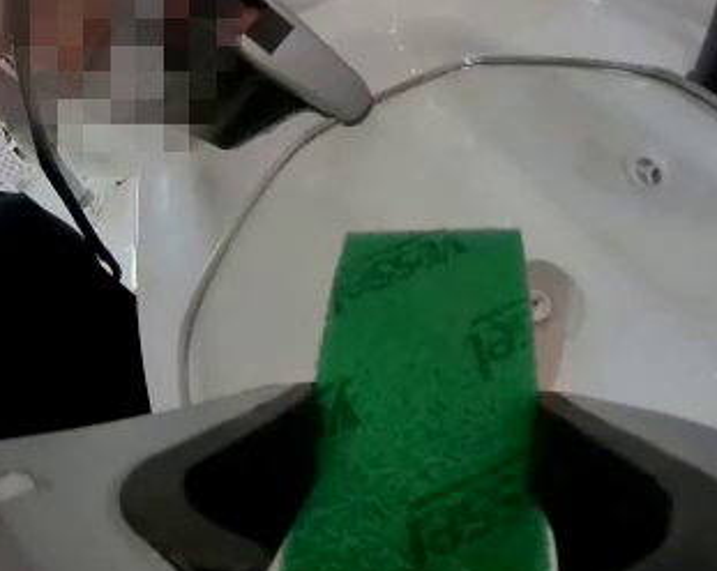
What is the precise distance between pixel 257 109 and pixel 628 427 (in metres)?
0.227

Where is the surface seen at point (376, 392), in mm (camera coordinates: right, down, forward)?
(5, 31, 102)

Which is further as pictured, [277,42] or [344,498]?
[277,42]

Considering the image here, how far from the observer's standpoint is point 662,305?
137mm

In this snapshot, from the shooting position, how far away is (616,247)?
6.18 inches

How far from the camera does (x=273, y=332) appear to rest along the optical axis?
203mm

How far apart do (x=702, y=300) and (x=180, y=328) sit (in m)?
0.285

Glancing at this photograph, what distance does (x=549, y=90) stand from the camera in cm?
19.1

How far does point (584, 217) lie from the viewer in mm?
171

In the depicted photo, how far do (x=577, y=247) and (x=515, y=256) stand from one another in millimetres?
101

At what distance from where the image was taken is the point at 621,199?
158mm

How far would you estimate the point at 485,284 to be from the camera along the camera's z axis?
102 millimetres

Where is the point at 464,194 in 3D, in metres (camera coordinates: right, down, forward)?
(0.069, -0.059, 0.215)

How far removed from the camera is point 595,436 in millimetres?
61

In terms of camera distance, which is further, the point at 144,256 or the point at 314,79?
the point at 144,256

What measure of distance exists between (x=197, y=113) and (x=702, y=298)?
0.974 ft

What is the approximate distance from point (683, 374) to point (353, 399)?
15.8 centimetres

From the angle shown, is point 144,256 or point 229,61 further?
point 144,256

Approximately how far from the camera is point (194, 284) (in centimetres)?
21.0

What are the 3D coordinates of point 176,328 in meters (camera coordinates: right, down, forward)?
(-0.108, 0.027, 0.204)

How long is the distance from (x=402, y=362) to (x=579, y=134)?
188 millimetres
